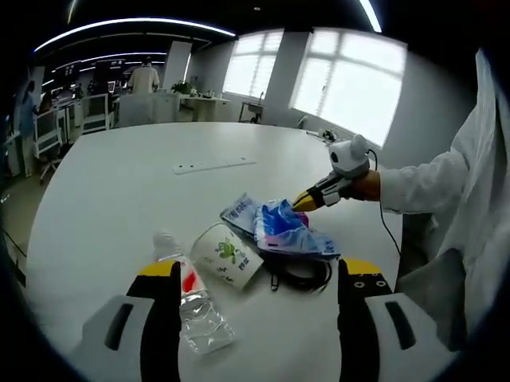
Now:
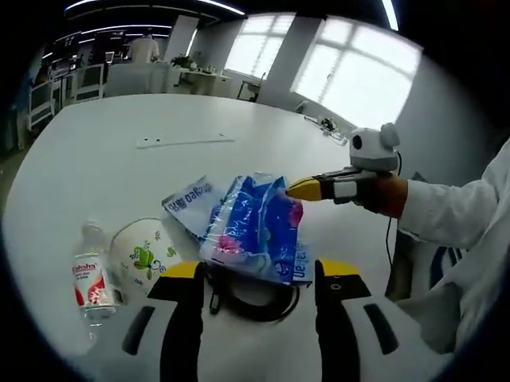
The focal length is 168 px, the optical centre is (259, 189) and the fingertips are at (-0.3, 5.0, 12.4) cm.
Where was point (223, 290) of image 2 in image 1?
[280, 271]
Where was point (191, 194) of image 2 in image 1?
[240, 207]
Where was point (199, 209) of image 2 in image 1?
[248, 217]
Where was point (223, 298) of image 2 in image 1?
[280, 276]
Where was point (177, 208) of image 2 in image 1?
[232, 218]
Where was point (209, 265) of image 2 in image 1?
[266, 254]
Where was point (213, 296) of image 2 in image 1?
[272, 276]
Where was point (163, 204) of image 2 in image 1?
[221, 216]
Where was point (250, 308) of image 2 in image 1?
[301, 281]
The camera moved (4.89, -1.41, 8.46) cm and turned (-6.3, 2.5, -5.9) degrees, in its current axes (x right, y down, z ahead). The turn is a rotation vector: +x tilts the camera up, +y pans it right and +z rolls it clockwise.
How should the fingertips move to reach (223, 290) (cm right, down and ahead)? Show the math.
Match in image 1: (280, 271)
Lens distortion: too large to triangulate
Estimated depth ≈ 15.8 cm
Right of the camera ≈ -4.0 cm
Down from the camera ≈ 11.2 cm
Offset = (right, down, depth) - fingertips = (-4.0, 11.2, 15.8) - (-0.3, 5.0, 12.4) = (-3.7, 6.2, 3.4) cm
Would closing now pinch that exact spot? no
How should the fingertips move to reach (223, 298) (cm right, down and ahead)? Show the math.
Match in image 1: (280, 276)
Lens distortion: too large to triangulate
Estimated depth ≈ 16.3 cm
Right of the camera ≈ -4.2 cm
Down from the camera ≈ 12.7 cm
Offset = (right, down, depth) - fingertips = (-4.2, 12.7, 16.3) - (-0.3, 5.0, 12.4) = (-3.9, 7.7, 3.9) cm
Would closing now pinch that exact spot? no
